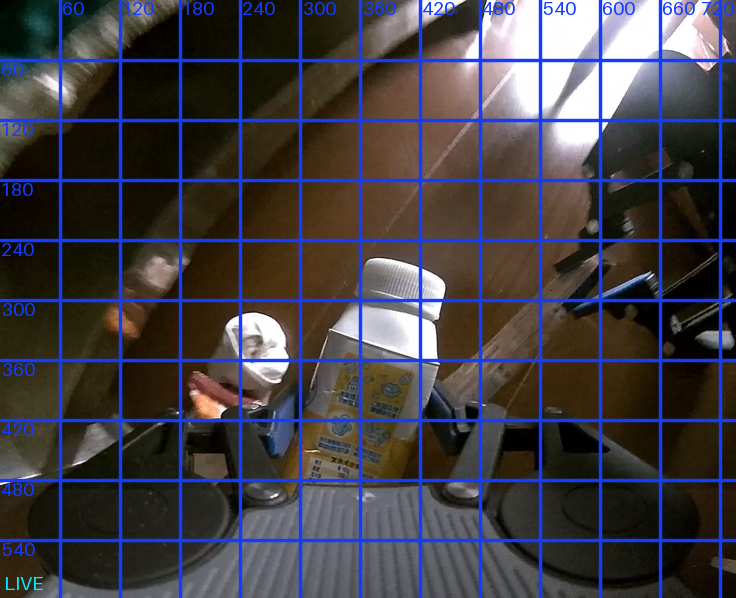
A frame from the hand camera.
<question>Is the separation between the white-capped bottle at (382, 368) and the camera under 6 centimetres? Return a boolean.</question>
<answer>false</answer>
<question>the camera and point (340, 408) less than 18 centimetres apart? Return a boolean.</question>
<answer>true</answer>
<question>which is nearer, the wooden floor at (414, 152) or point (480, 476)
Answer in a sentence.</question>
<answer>From the camera's viewpoint, the closer of the wooden floor at (414, 152) and point (480, 476) is point (480, 476).</answer>
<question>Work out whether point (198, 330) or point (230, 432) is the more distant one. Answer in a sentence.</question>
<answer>Checking point (198, 330) against point (230, 432), the farther from the camera turns out to be point (198, 330).</answer>
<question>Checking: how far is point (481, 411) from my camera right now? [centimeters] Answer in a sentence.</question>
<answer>In this image, the depth of point (481, 411) is roughly 9 centimetres.</answer>
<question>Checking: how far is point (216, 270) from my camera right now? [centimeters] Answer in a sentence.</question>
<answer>Looking through the camera, point (216, 270) is about 23 centimetres away.</answer>
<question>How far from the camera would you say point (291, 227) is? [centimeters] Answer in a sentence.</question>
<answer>Looking through the camera, point (291, 227) is about 24 centimetres away.</answer>
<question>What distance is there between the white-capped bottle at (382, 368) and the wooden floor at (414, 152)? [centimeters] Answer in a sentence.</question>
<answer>In the real scene, the white-capped bottle at (382, 368) and the wooden floor at (414, 152) are separated by 21 centimetres, point to point.</answer>
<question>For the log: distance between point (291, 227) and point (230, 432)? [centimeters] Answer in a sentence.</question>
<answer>Point (230, 432) lies at a distance from point (291, 227) of about 18 centimetres.</answer>
